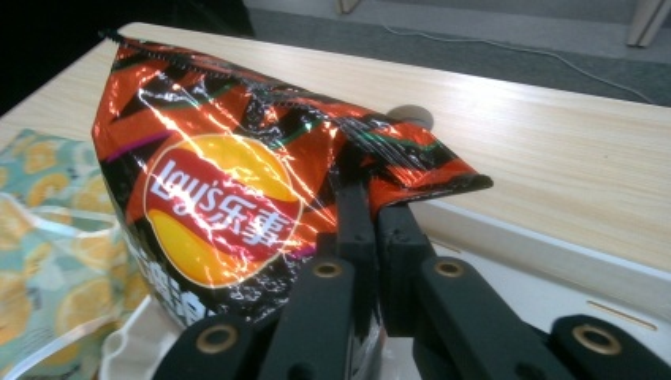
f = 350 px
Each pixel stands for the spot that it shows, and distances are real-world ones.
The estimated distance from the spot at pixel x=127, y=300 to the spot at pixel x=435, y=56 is 146.0 centimetres.
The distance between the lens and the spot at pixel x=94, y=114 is 45.1 centimetres.
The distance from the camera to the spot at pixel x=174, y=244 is 12.7 centimetres.
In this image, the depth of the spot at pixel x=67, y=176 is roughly 37.3 centimetres.
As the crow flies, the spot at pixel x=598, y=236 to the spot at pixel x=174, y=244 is 27.6 centimetres.
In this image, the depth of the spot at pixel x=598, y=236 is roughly 24.5 centimetres.
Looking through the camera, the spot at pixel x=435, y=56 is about 143.3 centimetres away.
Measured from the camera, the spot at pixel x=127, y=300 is 25.4 centimetres away.
